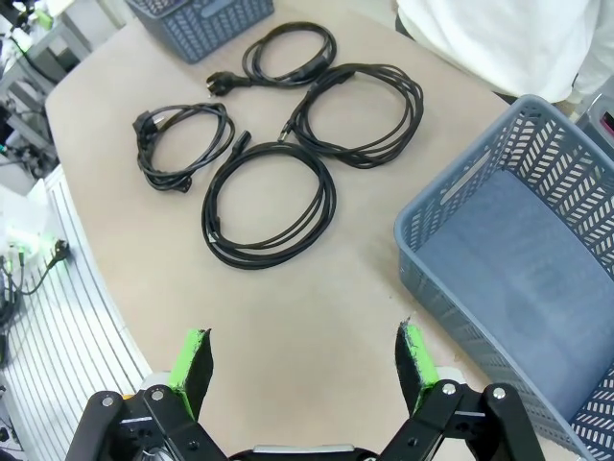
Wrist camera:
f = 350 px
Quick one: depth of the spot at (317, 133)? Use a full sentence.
The spot at (317, 133) lies at roughly 44.8 cm from the camera.
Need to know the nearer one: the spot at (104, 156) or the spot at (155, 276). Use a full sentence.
Comparing how far the spot at (104, 156) and the spot at (155, 276) are from the camera, the nearer is the spot at (155, 276).
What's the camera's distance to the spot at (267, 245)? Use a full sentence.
The spot at (267, 245) sits 39.6 cm from the camera.
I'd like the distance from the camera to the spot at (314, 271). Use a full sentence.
Measured from the camera, the spot at (314, 271) is 38.7 cm away.
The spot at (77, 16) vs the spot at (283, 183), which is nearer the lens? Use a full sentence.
Of the two, the spot at (77, 16) and the spot at (283, 183), the one nearest the camera is the spot at (283, 183).
